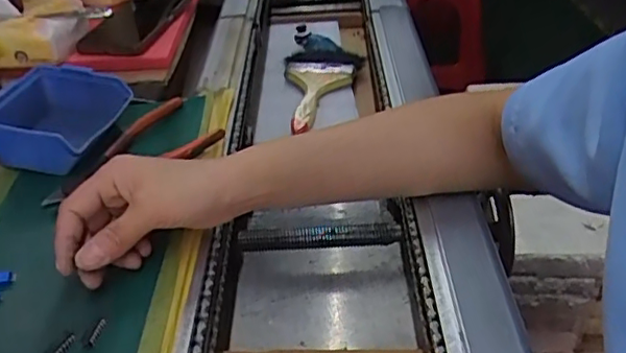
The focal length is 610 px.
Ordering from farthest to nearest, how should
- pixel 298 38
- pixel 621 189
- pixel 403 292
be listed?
pixel 298 38, pixel 403 292, pixel 621 189

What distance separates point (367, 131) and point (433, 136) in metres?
0.05

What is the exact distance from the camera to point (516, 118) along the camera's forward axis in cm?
40.9

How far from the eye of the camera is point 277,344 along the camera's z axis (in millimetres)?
498

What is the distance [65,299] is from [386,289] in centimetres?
27.5

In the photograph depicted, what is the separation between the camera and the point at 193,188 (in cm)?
39.0

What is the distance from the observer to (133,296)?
1.284 feet

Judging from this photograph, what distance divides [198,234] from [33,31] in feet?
1.22

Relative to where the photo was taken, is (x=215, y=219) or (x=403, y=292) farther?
(x=403, y=292)

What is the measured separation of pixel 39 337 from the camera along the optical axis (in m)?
0.37

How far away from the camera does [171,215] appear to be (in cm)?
38.7

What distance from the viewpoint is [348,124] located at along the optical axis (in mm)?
446

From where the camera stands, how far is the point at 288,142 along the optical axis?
1.415ft

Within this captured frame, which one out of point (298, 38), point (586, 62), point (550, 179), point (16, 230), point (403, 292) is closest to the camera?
point (586, 62)

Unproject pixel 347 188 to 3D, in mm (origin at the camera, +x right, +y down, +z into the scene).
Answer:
(25, 9, 440)

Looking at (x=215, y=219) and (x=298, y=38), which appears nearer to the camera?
(x=215, y=219)

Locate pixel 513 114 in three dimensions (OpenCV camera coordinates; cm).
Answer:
(13.7, -4.2, 41.4)

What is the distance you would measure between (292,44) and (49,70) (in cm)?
44.1

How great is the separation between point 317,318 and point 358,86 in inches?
15.99

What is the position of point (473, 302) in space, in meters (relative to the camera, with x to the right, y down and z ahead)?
(0.098, 0.077, 0.373)

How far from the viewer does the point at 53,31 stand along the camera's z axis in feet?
2.17

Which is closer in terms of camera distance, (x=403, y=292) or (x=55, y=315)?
(x=55, y=315)

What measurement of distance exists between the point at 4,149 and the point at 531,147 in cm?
41.7
